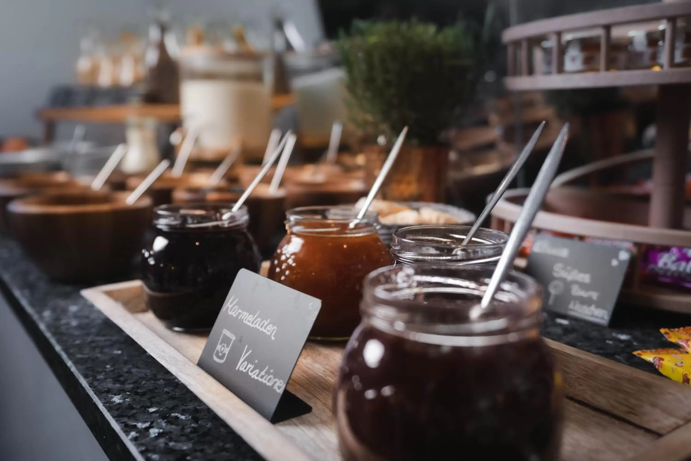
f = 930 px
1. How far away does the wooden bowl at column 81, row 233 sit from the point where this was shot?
Approx. 36.3in
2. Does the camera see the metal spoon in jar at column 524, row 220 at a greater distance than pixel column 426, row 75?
No
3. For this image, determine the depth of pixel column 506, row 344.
Approx. 21.3in
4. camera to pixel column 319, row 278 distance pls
Approx. 28.2in
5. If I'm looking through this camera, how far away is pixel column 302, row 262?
Approx. 28.5in
